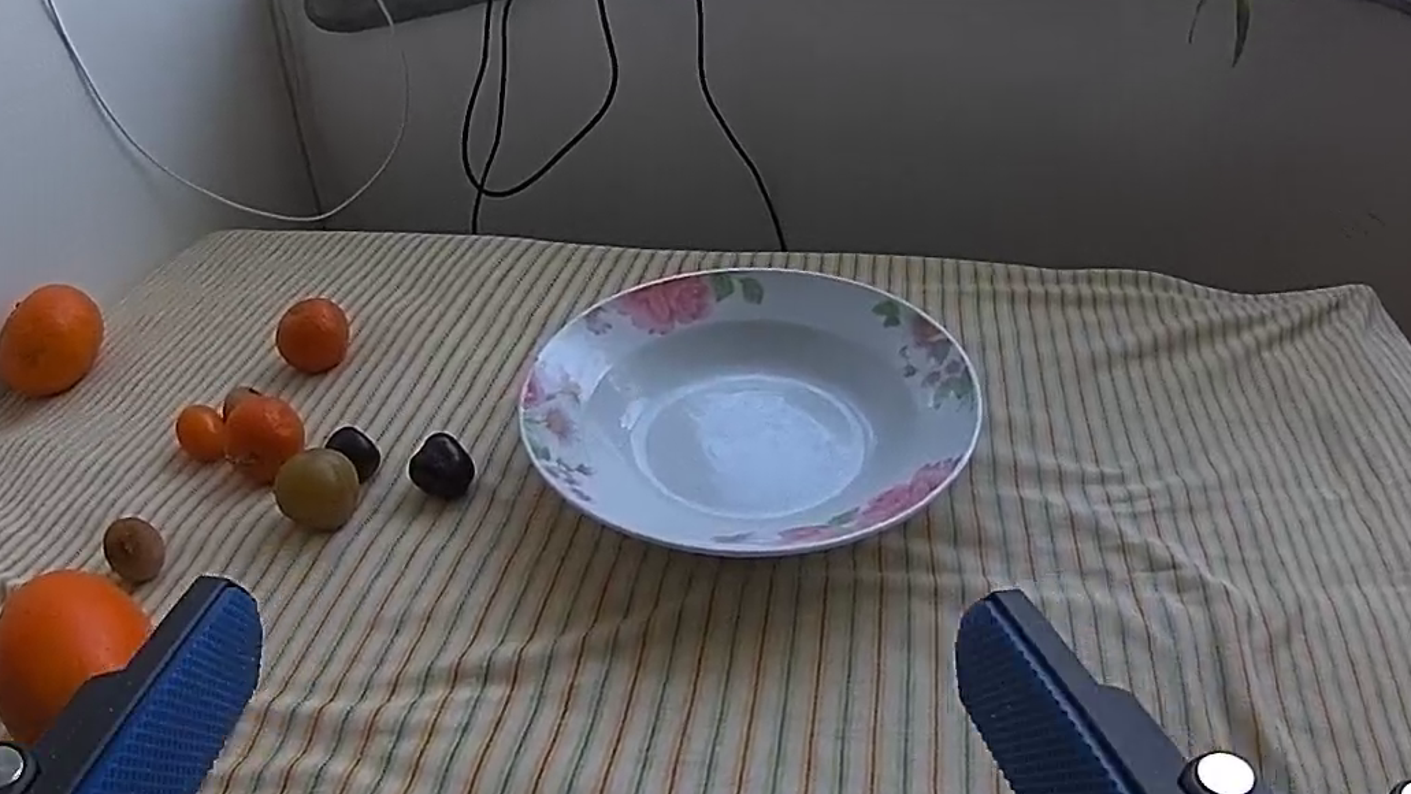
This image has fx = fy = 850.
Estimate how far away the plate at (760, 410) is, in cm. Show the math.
Physical size ≈ 17.5 cm
Edge pixels: (519, 411), (983, 411)
Size in pixels = 983 - 519 = 464 px
Distance = focal length · physical size / size in pixels = 850 · 17.5 / 464 = 32.1 cm
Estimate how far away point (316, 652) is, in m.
0.263
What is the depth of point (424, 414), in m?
0.378
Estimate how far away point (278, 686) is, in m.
0.251
